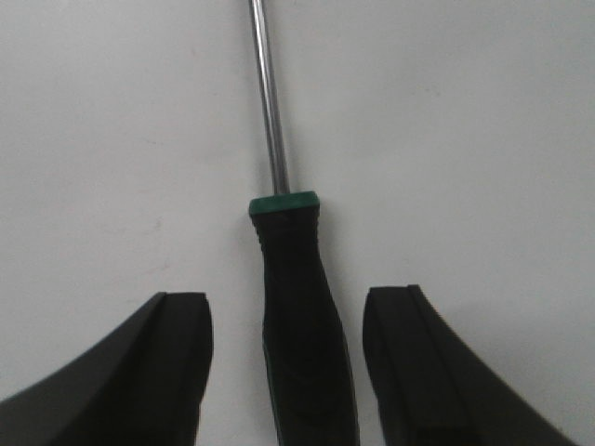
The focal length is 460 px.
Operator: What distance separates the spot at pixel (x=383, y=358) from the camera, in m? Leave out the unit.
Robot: 0.090
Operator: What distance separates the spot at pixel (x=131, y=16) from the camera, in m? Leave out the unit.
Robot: 0.183
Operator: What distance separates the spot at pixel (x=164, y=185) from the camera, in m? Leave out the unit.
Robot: 0.187
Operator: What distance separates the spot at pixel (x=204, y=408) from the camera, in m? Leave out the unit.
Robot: 0.193
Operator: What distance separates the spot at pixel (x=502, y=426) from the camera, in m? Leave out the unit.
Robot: 0.065
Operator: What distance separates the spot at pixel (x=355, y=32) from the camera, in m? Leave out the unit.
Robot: 0.181
